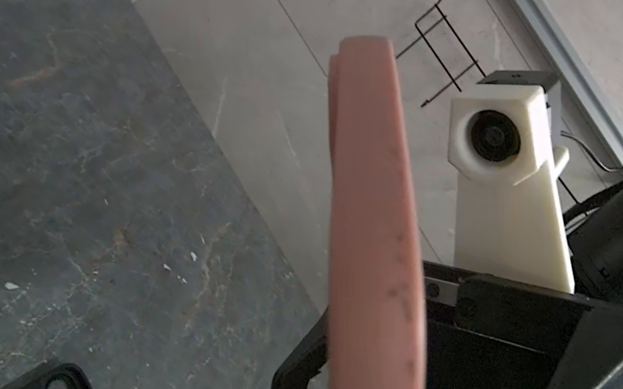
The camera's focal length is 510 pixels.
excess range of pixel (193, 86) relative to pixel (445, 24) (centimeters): 15.0
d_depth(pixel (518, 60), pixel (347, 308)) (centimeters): 59.8
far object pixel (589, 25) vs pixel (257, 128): pixel (257, 128)
